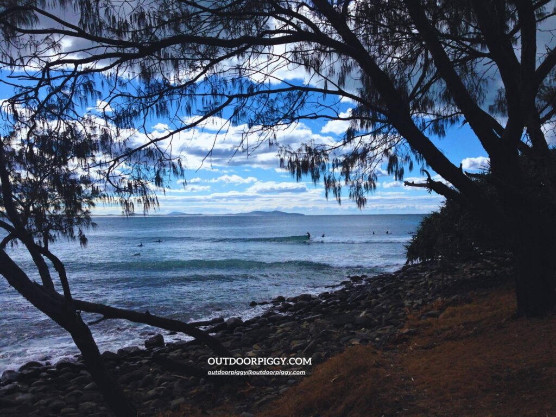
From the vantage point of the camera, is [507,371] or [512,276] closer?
[507,371]

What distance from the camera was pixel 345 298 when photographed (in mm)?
10695

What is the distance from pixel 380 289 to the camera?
11.0 metres

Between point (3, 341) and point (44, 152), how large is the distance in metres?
7.22

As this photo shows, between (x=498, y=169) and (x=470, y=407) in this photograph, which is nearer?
(x=470, y=407)

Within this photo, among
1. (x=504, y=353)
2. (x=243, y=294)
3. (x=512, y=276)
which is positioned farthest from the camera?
(x=243, y=294)

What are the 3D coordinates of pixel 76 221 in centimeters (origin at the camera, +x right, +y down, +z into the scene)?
(-332, 22, 635)

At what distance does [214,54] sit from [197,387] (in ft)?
13.8

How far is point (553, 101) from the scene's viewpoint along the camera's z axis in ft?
16.3

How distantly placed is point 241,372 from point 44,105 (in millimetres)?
3874

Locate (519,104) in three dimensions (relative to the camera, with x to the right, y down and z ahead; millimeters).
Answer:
(2561, -1103, 4082)

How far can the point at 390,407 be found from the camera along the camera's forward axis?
3.11 meters

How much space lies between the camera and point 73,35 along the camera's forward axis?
142 inches

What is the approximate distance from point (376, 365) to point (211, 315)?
7.35 meters

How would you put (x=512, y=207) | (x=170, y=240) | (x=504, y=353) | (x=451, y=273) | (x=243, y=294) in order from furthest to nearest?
(x=170, y=240)
(x=243, y=294)
(x=451, y=273)
(x=512, y=207)
(x=504, y=353)

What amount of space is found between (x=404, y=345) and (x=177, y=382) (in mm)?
3181

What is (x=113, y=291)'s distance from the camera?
1580 centimetres

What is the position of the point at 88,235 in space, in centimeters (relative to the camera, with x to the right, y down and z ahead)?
(-3116, 443, 6334)

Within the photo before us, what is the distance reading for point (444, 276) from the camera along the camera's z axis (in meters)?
9.94

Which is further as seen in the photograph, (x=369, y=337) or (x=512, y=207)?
(x=369, y=337)

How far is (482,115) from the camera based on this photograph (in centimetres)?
445

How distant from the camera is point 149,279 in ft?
59.7

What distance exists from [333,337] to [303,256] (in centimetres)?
2067
